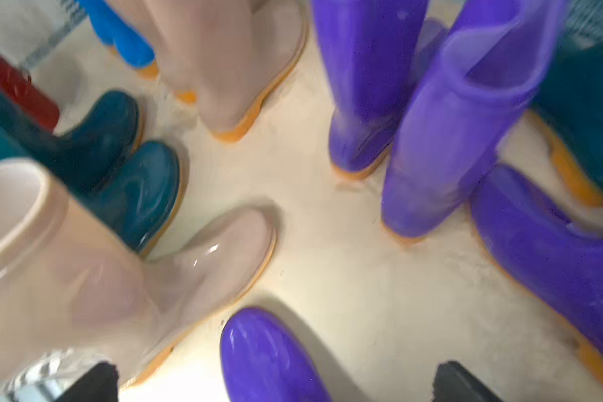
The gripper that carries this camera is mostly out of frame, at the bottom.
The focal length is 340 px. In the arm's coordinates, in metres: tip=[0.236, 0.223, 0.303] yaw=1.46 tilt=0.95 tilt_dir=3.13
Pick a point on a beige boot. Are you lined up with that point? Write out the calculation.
Beige boot: pixel (4, 280)
Where the gripper would land if it went straight down: (315, 385)
Gap right in the image ≈ -0.140 m
Gap up in the image ≈ 0.041 m
Image right, in the arm's axes = (cos(yaw), sin(yaw)) = (cos(1.46), sin(1.46)) = (0.111, 0.994)
Image up, in the arm's axes = (-sin(yaw), cos(yaw)) = (-0.994, 0.111)
Move = gap right × image right + gap up × image up = -0.140 × (0.111, 0.994) + 0.041 × (-0.994, 0.111) = (-0.056, -0.135) m
New position = tip + move = (0.236, 0.223) + (-0.056, -0.135) = (0.180, 0.088) m
Distance to move = √((-0.056)² + (-0.135)²) = 0.146 m
Lined up (within 0.02 m)? 0.146 ≥ 0.02, so no
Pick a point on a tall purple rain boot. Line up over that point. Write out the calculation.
Tall purple rain boot: pixel (479, 84)
Where the gripper would land if it went straight down: (315, 385)
Gap right in the image ≈ 0.087 m
Gap up in the image ≈ 0.111 m
Image right, in the arm's axes = (cos(yaw), sin(yaw)) = (cos(1.46), sin(1.46)) = (0.111, 0.994)
Image up, in the arm's axes = (-sin(yaw), cos(yaw)) = (-0.994, 0.111)
Move = gap right × image right + gap up × image up = 0.087 × (0.111, 0.994) + 0.111 × (-0.994, 0.111) = (-0.101, 0.099) m
New position = tip + move = (0.236, 0.223) + (-0.101, 0.099) = (0.135, 0.322) m
Distance to move = √((-0.101)² + 0.099²) = 0.141 m
Lined up before moving (within 0.02 m)? 0.141 ≥ 0.02, so no
